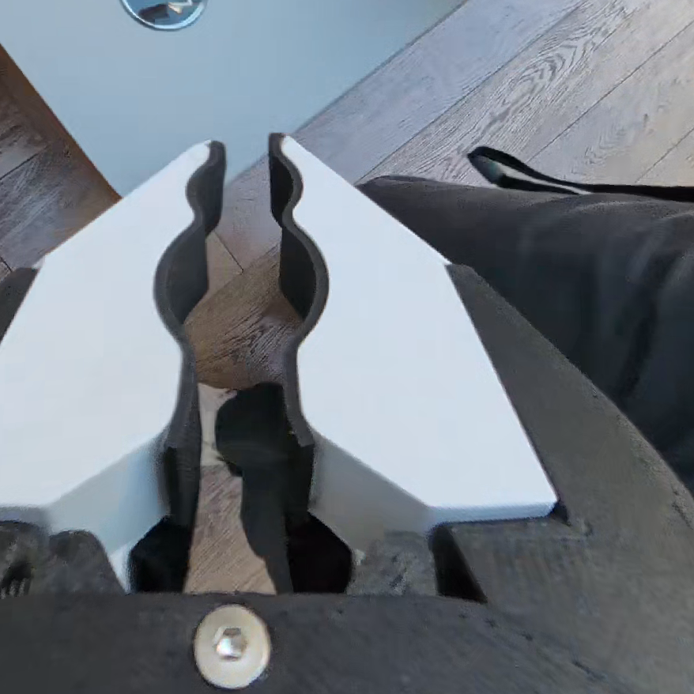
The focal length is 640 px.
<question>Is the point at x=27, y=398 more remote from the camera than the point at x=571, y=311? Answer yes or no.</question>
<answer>no</answer>
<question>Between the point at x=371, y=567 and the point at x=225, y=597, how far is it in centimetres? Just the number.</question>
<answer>1.4</answer>
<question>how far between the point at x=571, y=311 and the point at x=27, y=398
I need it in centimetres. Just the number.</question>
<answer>29.8</answer>
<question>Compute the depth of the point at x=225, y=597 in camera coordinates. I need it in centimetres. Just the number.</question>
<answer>5.9</answer>
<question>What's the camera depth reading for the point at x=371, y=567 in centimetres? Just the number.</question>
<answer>6.6</answer>
